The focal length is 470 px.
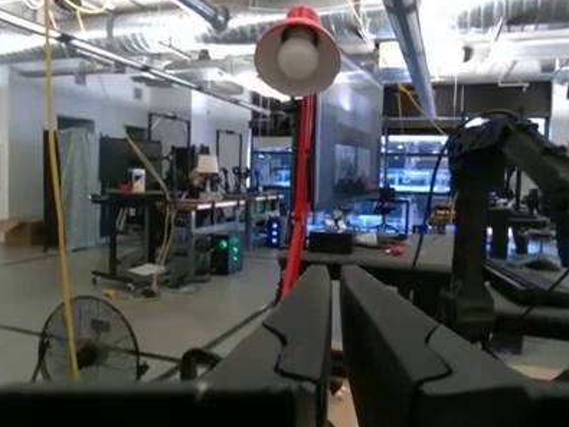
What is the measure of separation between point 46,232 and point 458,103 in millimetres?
5256

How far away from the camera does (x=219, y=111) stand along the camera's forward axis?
5.580 m

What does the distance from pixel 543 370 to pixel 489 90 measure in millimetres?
4417

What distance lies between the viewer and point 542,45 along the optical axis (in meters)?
3.994

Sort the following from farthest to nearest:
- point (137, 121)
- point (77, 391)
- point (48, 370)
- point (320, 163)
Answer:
1. point (137, 121)
2. point (48, 370)
3. point (320, 163)
4. point (77, 391)

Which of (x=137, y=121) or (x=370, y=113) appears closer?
(x=370, y=113)

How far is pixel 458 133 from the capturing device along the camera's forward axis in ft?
2.238

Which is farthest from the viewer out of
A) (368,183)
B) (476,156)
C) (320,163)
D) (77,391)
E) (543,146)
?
(368,183)

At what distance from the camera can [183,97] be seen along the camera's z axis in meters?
5.603

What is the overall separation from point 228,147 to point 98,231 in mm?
1841

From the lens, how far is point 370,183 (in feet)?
5.365

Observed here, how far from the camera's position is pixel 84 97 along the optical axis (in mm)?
5588

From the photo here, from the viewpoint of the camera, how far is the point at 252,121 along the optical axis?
538.0 cm

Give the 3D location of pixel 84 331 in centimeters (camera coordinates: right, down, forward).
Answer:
(-106.5, 62.4, 250.3)

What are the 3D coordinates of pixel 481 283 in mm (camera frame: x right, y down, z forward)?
(307, 108, 724)

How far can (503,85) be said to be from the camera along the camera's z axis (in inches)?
181.00

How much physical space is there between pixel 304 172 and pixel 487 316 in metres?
0.372

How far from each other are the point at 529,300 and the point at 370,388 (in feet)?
3.825

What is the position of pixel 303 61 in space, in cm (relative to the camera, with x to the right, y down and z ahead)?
(2.7, -21.9, 66.6)

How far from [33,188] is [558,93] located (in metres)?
6.244

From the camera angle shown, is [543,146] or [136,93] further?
[136,93]

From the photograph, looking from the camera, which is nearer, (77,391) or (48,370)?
(77,391)

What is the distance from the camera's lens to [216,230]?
5.155 metres
